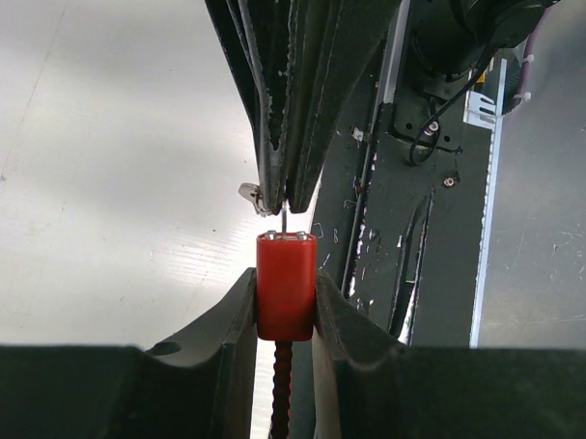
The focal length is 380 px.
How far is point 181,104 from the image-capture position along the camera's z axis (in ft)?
1.04

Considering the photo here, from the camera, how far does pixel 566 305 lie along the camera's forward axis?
0.36m

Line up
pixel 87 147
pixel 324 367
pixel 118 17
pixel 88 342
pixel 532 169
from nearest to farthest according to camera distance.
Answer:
pixel 324 367
pixel 88 342
pixel 87 147
pixel 118 17
pixel 532 169

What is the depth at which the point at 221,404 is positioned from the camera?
0.216ft

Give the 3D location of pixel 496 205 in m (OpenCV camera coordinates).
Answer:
(0.198, -0.013, 0.363)

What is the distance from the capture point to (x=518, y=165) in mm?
377

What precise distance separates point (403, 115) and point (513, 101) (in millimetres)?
136

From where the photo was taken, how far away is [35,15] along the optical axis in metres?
0.30

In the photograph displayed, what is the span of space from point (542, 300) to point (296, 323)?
1.136ft

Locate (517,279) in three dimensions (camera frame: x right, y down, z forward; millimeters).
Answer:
(215, 57, 354)

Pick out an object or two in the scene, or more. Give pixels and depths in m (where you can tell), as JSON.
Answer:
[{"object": "red lock", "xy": [286, 291], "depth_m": 0.110}, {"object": "key", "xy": [284, 220], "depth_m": 0.122}, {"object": "ribbed red cable", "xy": [280, 378]}]

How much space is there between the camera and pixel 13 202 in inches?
10.86

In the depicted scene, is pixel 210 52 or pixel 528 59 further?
pixel 528 59

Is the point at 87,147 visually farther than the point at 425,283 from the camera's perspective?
No

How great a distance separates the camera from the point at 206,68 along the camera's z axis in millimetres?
326

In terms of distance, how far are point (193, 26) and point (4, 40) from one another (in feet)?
0.48

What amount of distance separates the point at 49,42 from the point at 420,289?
1.214 ft

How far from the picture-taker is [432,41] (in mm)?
343
